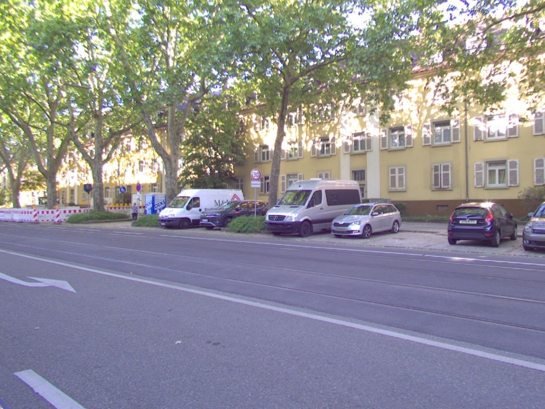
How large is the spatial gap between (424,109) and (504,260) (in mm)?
20450

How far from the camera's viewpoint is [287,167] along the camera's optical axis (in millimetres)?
36695

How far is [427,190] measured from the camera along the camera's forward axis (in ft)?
90.6

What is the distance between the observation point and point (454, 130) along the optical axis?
26.2 m

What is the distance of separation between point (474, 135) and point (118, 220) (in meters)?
28.5

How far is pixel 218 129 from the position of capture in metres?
36.7

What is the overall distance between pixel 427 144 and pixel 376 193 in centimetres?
523

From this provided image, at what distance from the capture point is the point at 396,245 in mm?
14811

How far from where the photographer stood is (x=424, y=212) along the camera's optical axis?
90.9ft

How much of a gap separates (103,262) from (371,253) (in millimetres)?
6976

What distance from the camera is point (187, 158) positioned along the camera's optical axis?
40.6m

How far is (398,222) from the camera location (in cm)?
1889

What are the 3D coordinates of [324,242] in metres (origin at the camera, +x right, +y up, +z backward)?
(2.16, -1.49, -16.75)

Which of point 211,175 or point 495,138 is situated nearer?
point 495,138

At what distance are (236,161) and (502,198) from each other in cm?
2214

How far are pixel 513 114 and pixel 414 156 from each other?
681cm

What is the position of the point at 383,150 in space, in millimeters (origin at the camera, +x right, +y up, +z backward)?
(8337, 3905, -29967)

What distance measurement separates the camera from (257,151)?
39265mm

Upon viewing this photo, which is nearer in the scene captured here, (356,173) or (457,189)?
(457,189)

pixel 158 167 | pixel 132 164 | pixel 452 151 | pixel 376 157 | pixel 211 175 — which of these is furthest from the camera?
pixel 132 164

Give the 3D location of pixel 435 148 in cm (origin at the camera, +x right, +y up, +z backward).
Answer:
(1125, 379, -2721)

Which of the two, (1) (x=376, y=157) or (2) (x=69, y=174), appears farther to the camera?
(2) (x=69, y=174)

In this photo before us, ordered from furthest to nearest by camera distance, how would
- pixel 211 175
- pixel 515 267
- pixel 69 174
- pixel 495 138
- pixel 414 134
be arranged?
1. pixel 69 174
2. pixel 211 175
3. pixel 414 134
4. pixel 495 138
5. pixel 515 267
